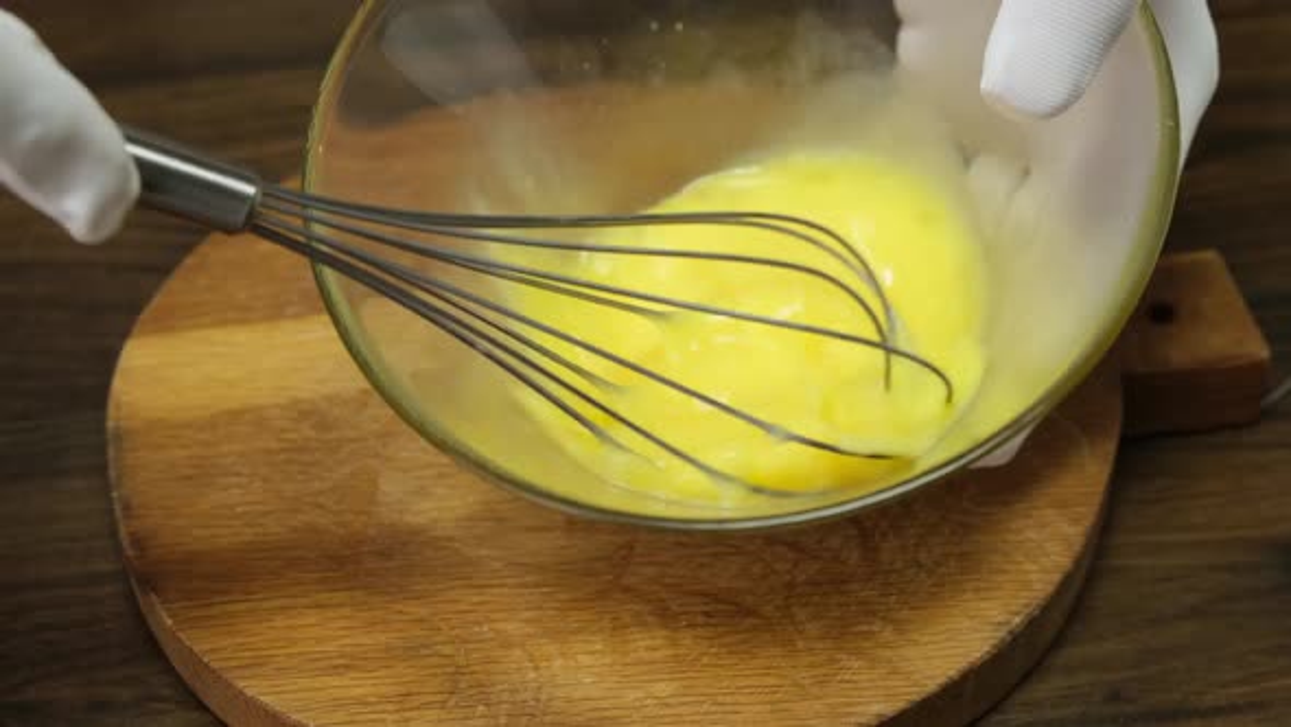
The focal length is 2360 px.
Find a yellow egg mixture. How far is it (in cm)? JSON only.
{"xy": [762, 353], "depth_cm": 61.5}
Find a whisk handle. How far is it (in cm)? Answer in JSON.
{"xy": [193, 182], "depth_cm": 49.6}
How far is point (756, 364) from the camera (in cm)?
61.3
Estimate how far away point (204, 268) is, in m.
0.67
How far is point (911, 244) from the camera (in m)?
0.64
